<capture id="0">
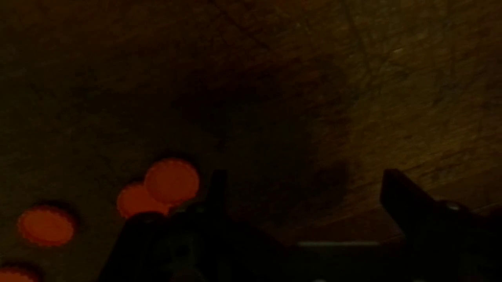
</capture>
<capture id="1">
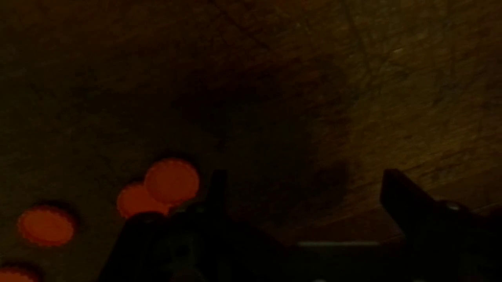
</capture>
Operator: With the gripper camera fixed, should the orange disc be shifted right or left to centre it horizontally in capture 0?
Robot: right
